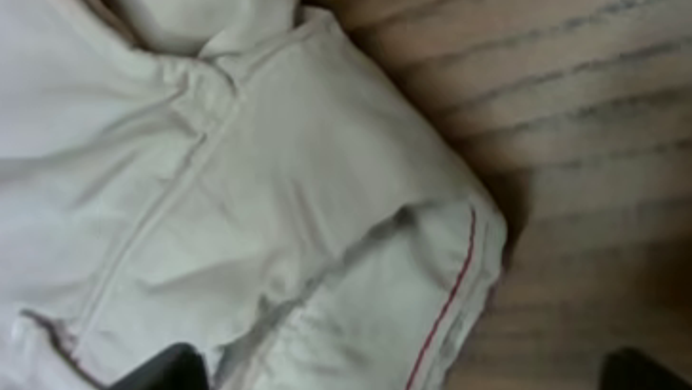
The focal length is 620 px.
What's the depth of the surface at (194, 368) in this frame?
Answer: 9.7 cm
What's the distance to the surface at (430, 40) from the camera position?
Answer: 12.6 cm
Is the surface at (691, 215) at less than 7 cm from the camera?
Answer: No
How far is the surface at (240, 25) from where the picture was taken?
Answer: 13.5 cm
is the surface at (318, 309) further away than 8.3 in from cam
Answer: No
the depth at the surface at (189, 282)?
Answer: 15.1 cm
